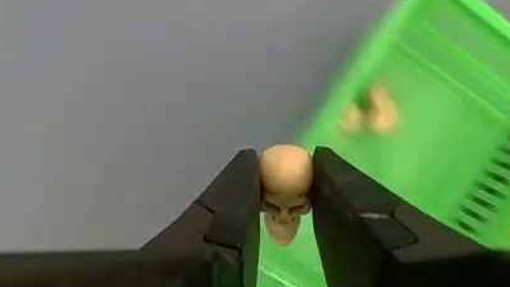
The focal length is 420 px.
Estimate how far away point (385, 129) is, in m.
0.186
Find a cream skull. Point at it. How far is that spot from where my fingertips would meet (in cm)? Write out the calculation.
Where the fingertips would meet: at (283, 178), depth ≈ 10.9 cm
Cream skull: at (287, 166), depth ≈ 9.6 cm
Ahead = object depth − fingertip depth = 9.6 − 10.9 = -1.3 cm
Right of the fingertips ≈ 0.0 cm
Down from the fingertips ≈ -0.5 cm
Total distance = √(ahead² + right² + down²) = √((-1.3)² + 0.0² + (-0.5)²) = 1.4 cm
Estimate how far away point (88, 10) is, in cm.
18.2
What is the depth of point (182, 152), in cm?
19.3
